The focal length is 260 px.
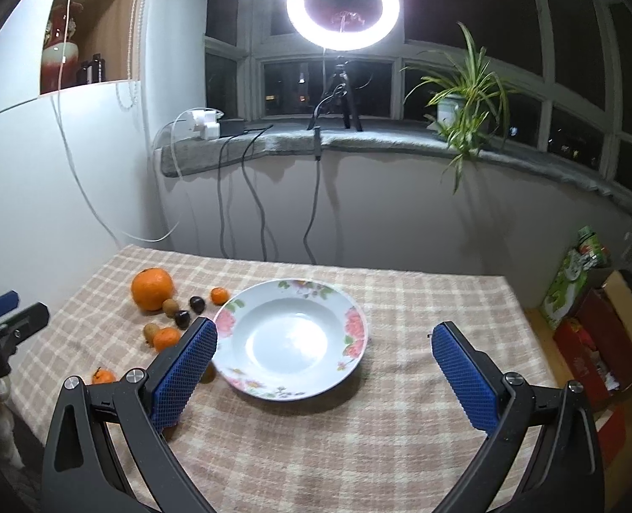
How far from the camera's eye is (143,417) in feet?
0.157

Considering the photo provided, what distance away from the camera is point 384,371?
0.263 meters

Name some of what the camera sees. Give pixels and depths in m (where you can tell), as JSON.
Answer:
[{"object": "ring light", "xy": [342, 12]}, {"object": "white floral plate", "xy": [293, 338], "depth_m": 0.303}, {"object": "big orange", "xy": [151, 288], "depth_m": 0.322}, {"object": "potted plant", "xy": [465, 95]}, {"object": "grey windowsill", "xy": [363, 139], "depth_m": 0.471}]

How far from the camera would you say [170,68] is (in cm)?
51.1

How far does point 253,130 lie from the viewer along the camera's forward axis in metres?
0.570

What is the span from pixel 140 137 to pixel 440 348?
73.3cm

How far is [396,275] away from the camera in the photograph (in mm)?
413

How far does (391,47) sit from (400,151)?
85.6 centimetres

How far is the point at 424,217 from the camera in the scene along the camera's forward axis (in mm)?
540

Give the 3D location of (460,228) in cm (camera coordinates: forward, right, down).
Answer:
(53.8, 33.7, -6.3)

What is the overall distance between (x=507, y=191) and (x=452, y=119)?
8.21 inches

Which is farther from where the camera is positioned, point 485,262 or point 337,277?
point 485,262

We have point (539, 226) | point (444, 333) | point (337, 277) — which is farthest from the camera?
point (539, 226)

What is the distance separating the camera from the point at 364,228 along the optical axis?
58.0 centimetres

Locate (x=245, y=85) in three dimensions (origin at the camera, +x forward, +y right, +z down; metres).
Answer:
(1.030, -0.347, -0.827)

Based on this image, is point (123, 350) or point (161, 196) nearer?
point (123, 350)

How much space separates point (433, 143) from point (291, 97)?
94.7cm

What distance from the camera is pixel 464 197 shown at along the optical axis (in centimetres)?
49.7
